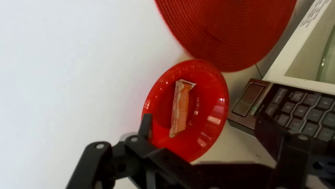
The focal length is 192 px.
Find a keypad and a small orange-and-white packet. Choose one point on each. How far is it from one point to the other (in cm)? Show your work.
Keypad: pixel (301, 105), depth ≈ 26.6 cm
Small orange-and-white packet: pixel (181, 110), depth ≈ 28.7 cm
Offset across the image ≈ 16.5 cm
Depth offset = 28.7 − 26.6 = 2.1 cm
Distance = √(offset across the image² + depth offset²) = √(16.5² + 2.1²) = 16.6 cm
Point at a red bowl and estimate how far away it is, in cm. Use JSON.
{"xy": [206, 113], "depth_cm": 30.3}
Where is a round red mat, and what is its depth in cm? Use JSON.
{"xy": [230, 28], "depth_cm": 31.4}
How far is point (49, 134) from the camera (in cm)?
21.1
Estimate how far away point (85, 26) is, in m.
0.204
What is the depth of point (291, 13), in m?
0.402
